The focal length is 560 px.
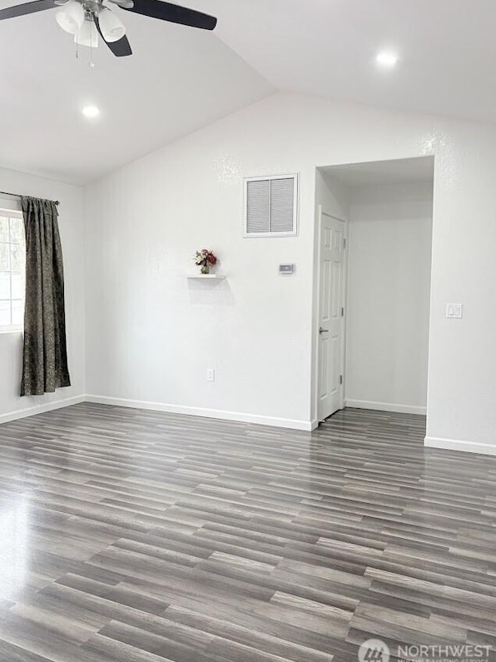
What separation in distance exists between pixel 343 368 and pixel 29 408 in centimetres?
349

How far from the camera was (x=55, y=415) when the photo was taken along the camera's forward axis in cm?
599

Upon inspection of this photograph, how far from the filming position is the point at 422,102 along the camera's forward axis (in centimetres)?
436

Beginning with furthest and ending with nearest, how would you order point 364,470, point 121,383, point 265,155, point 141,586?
point 121,383 → point 265,155 → point 364,470 → point 141,586

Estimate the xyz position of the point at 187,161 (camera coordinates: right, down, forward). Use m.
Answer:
(-0.64, -1.79, 5.84)

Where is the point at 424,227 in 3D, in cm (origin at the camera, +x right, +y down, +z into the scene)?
(192, -112, 601)

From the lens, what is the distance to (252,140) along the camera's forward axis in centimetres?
550

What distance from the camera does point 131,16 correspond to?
3697 millimetres

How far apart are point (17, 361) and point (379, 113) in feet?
14.0

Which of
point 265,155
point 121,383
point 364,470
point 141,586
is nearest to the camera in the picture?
point 141,586

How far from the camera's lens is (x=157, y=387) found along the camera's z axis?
6.20 metres

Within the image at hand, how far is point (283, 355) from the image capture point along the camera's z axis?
548 centimetres

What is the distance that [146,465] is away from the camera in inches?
171

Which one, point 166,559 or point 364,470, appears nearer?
point 166,559

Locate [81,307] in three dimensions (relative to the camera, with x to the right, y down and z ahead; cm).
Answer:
(-199, -28, 661)

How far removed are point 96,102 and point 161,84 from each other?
57cm

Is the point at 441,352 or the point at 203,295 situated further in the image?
the point at 203,295

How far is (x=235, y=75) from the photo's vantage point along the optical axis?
4.76 m

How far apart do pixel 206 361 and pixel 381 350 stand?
2.01 meters

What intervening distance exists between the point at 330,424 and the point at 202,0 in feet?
12.8

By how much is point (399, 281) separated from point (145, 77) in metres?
3.39

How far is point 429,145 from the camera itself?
15.6ft

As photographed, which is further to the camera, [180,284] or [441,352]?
[180,284]
